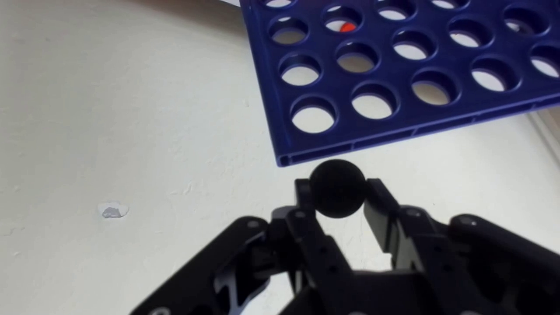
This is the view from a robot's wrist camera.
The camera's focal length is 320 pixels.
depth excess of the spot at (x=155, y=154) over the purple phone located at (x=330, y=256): purple phone not found
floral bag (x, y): no floral bag visible
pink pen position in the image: not in frame
depth reading for the spot at (x=457, y=150): 26.7 inches
pixel of the rack: (x=278, y=135)
further back: the spot at (x=89, y=48) or the spot at (x=40, y=124): the spot at (x=89, y=48)
